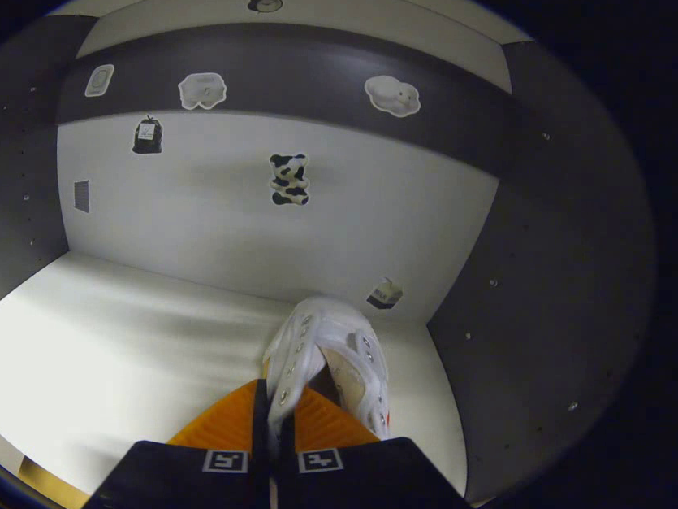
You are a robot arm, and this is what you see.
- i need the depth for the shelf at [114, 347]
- Around 140 millimetres.
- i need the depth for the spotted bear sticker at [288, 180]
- Around 209 millimetres.
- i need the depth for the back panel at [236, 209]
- Around 216 millimetres.
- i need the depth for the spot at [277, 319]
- Around 247 millimetres.
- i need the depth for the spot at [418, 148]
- Around 203 millimetres.
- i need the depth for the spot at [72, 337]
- Around 121 millimetres.
